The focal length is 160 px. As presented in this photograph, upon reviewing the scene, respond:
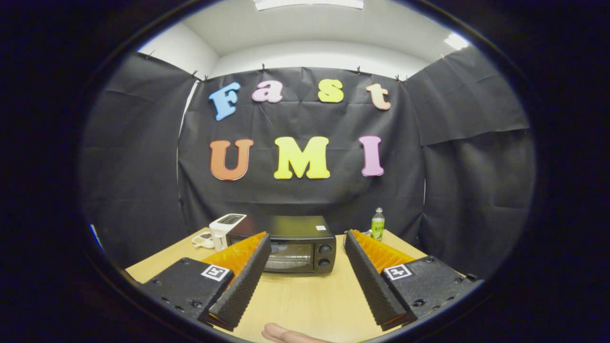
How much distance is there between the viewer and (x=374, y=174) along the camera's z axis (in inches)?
36.20

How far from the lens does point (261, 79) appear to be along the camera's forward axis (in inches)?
41.62

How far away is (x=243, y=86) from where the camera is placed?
3.429 feet

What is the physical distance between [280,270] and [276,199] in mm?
541

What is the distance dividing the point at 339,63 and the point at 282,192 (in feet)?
4.557

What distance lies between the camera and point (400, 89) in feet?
3.313

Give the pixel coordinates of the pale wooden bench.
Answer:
(305,295)

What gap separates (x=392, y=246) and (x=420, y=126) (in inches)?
39.05

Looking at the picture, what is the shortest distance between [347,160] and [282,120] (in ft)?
1.726

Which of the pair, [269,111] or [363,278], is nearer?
[363,278]

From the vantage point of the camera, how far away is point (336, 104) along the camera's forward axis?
103.0 cm

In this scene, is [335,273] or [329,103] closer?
[335,273]

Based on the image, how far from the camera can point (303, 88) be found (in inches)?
40.99

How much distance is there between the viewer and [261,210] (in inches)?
34.92

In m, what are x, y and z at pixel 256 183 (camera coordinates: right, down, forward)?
(-0.298, 0.085, 0.923)

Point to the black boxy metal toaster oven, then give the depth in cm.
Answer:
[286,248], 37.9 cm

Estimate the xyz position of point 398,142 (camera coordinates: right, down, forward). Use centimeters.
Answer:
(65.9, -24.5, 95.7)

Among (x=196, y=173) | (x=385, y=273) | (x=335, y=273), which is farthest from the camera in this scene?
(x=196, y=173)

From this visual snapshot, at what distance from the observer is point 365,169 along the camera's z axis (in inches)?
36.62
